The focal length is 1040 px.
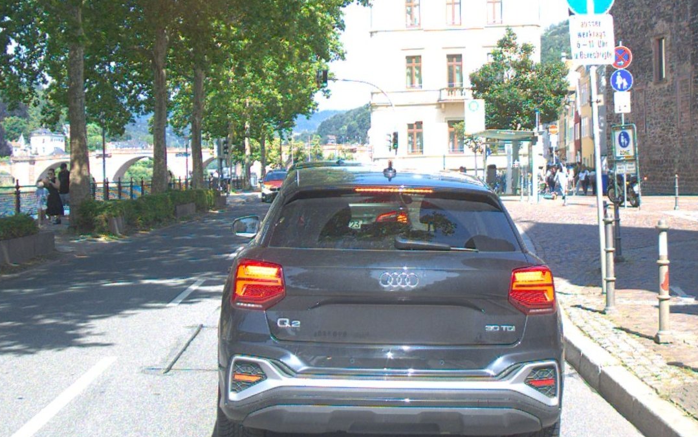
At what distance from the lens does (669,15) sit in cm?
4722

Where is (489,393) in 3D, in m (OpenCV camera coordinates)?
(0.66, 0.79, 4.94)

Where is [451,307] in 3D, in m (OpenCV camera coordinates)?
(0.49, 0.40, 4.98)

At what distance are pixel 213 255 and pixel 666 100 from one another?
3396 centimetres

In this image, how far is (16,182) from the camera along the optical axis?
1266 inches

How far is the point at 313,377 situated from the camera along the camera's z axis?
4.88 meters

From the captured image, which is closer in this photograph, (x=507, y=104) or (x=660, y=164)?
(x=507, y=104)

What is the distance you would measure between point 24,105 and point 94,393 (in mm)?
35029

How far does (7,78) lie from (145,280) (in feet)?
90.8

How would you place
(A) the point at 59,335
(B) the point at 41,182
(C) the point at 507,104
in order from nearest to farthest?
(A) the point at 59,335 < (B) the point at 41,182 < (C) the point at 507,104

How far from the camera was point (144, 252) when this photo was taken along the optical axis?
2085cm

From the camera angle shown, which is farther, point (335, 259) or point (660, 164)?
point (660, 164)

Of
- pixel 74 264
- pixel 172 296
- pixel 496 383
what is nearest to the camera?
pixel 496 383

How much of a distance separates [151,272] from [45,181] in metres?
17.0

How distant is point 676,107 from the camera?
1848 inches

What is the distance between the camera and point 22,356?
8928mm

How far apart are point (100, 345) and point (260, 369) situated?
4.75 metres

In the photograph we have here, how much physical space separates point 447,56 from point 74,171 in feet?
146

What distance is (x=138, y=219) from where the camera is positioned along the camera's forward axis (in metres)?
30.4

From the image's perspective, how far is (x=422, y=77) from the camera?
68558mm

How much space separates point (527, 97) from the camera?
4301 centimetres

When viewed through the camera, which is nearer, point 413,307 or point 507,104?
point 413,307

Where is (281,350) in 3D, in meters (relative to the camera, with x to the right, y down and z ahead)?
(-0.32, 0.58, 4.90)
